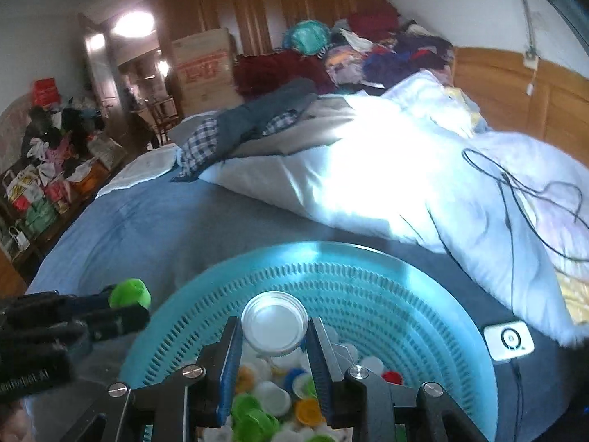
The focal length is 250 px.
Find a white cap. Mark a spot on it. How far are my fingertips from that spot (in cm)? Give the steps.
Where the fingertips would meet: pixel (273, 327), depth: about 12.9 cm
White cap: pixel (274, 318), depth: about 11.5 cm
Ahead = object depth - fingertip depth = 11.5 - 12.9 = -1.4 cm
Right of the fingertips: about 0.1 cm
Down from the fingertips: about -0.8 cm
Total distance = sqrt(ahead^2 + right^2 + down^2) = sqrt((-1.4)^2 + 0.1^2 + (-0.8)^2) = 1.6 cm
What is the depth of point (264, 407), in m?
0.225
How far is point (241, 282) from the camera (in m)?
0.292
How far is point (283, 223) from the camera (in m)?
0.552
